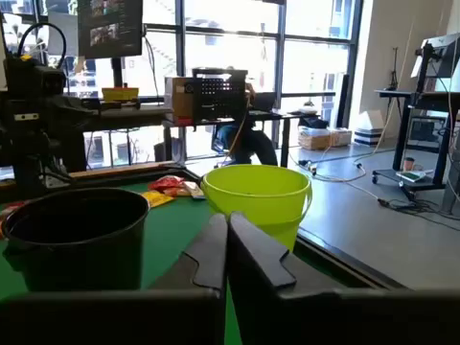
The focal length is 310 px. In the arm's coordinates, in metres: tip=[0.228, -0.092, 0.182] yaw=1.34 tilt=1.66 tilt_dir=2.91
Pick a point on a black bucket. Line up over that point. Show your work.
Black bucket: pixel (73, 233)
Where the gripper would land: below the image
Offset right in the image ≈ -0.170 m
Offset up in the image ≈ 0.262 m
Image right, in the arm's axes = (cos(yaw), sin(yaw)) = (cos(1.34), sin(1.34)) = (0.229, 0.973)
Image up, in the arm's axes = (-sin(yaw), cos(yaw)) = (-0.973, 0.229)
Move = offset right × image right + offset up × image up = -0.170 × (0.229, 0.973) + 0.262 × (-0.973, 0.229) = (-0.294, -0.105) m
New position = tip + move = (0.228, -0.092) + (-0.294, -0.105) = (-0.066, -0.197) m
Length of the move = √((-0.294)² + (-0.105)²) = 0.312 m
Lined up already (within 0.02 m)? 0.312 ≥ 0.02, so no
